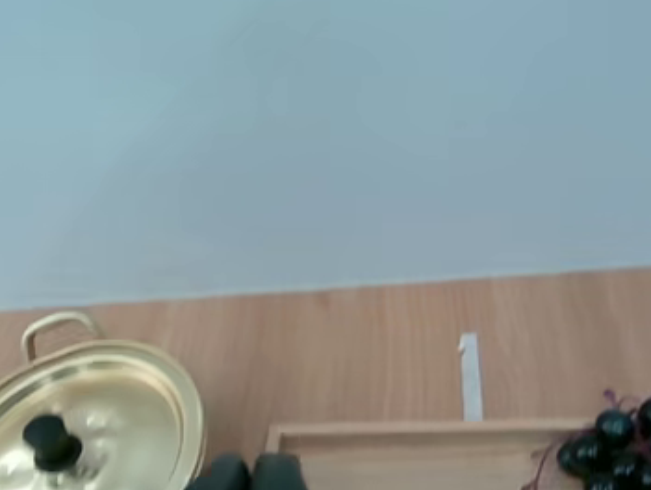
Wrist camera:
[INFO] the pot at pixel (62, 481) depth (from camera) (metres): 0.39
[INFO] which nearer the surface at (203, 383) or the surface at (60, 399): surface at (60, 399)
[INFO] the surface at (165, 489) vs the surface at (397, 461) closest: surface at (165, 489)
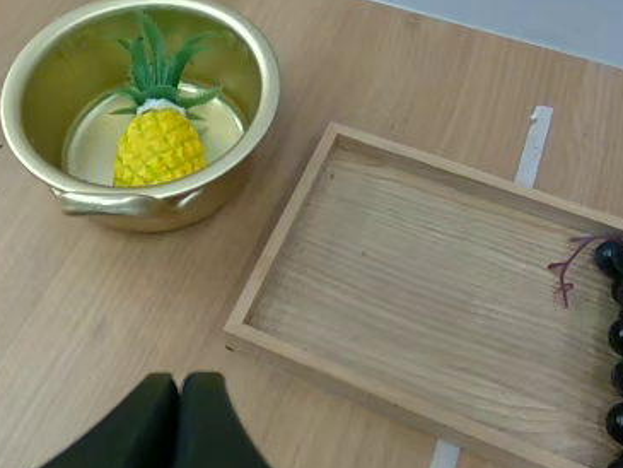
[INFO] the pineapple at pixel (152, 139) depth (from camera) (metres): 0.38
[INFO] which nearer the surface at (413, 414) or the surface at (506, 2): surface at (413, 414)
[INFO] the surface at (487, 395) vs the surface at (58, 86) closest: surface at (487, 395)
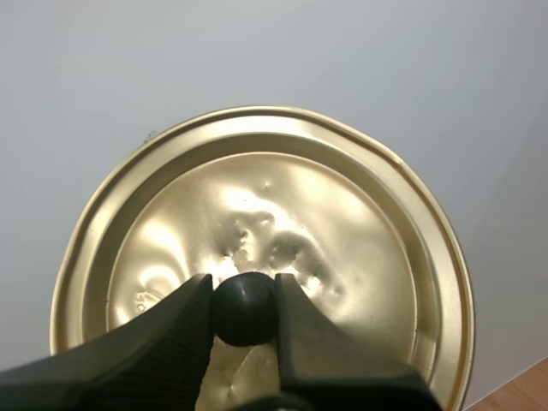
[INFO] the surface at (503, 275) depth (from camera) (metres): 0.47
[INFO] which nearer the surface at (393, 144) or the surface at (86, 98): surface at (86, 98)
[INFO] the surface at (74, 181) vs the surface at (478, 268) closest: surface at (74, 181)
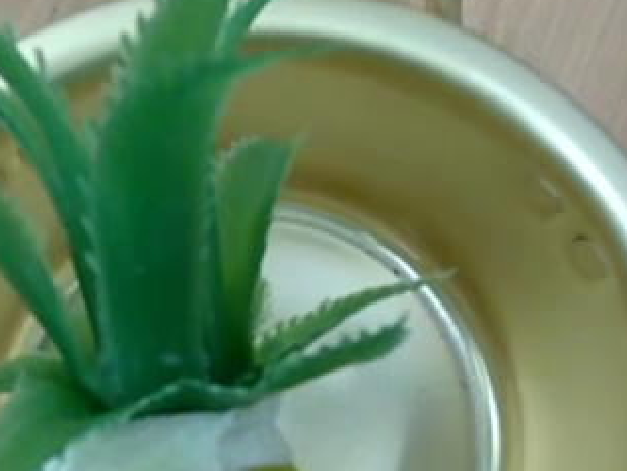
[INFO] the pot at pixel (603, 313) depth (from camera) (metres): 0.15
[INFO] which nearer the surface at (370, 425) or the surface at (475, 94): surface at (475, 94)
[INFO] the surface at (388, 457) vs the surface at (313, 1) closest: surface at (313, 1)
